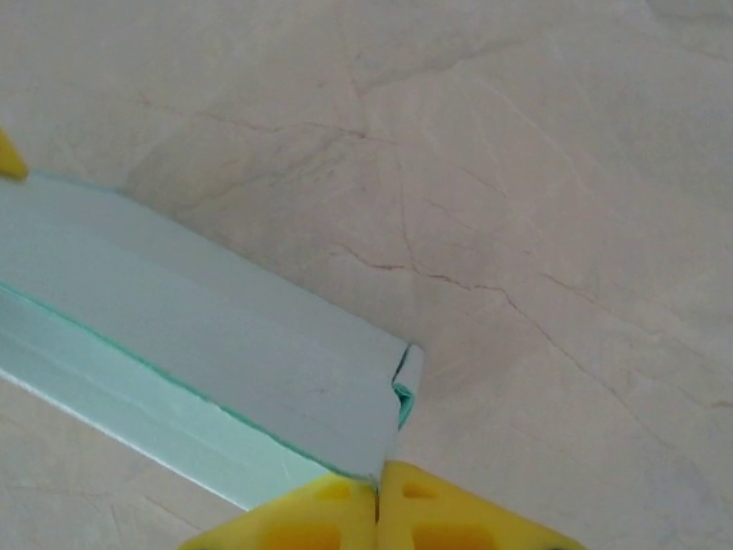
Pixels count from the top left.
The spot at [627, 75] sits 200 mm from the camera.
The spot at [636, 492] and the spot at [443, 513] differ in depth, and the closer of them is the spot at [443, 513].
In the real scene, the spot at [605, 344] and the spot at [463, 331] are separated by 55 mm, point to point.
